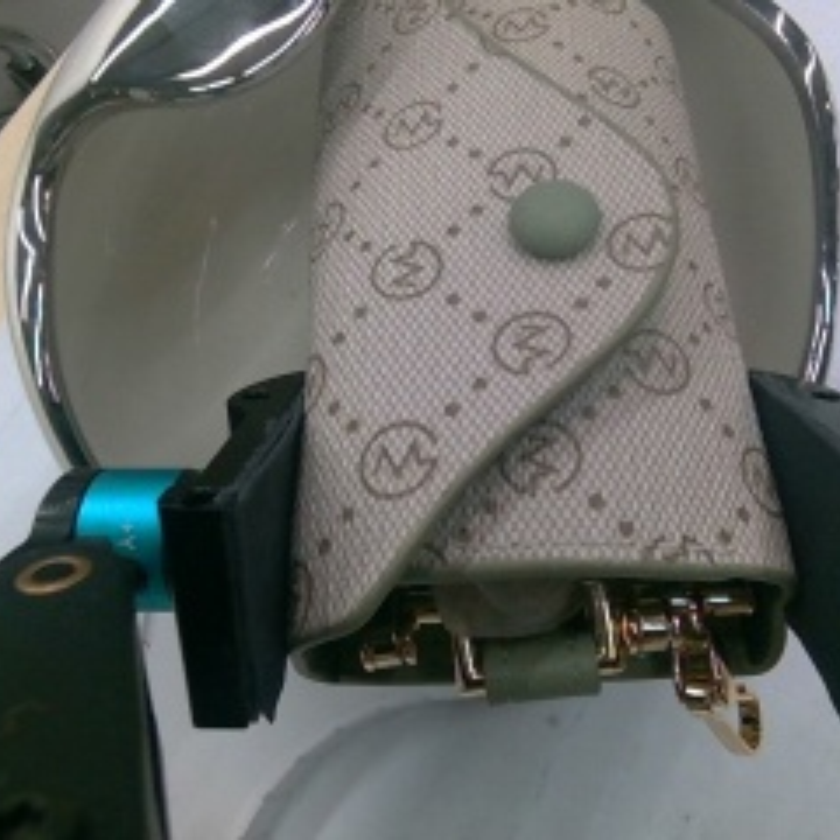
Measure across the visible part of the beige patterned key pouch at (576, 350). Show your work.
Actual size ≈ 5.4 cm
Edge pixels: (316, 350), (736, 350)
Apparent size = 736 - 316 = 420 px
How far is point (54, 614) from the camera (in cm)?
6.4
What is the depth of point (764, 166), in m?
0.130
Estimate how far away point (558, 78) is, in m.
0.111
